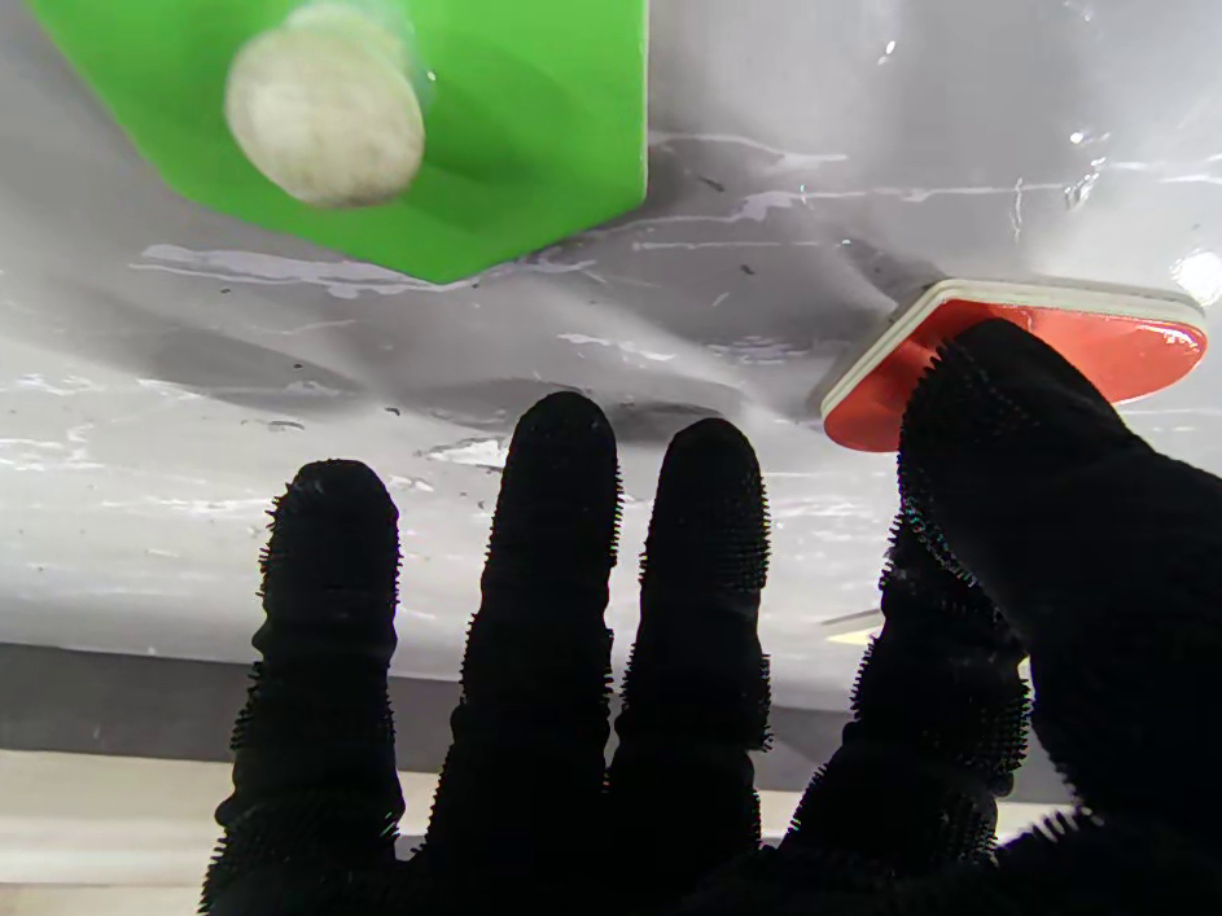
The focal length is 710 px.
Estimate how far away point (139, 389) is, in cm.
11.0
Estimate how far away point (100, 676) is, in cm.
38.8
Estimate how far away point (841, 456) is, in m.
0.131
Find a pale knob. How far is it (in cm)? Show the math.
Location: (416, 125)
Edges: (228, 126), (414, 88)
Apparent size = sqrt((414 - 228)^2 + (126 - 88)^2) = 190 px
Actual size ≈ 1.3 cm
Depth = focal length * actual size / apparent size = 710 * 1.3 / 190 = 4.9 cm
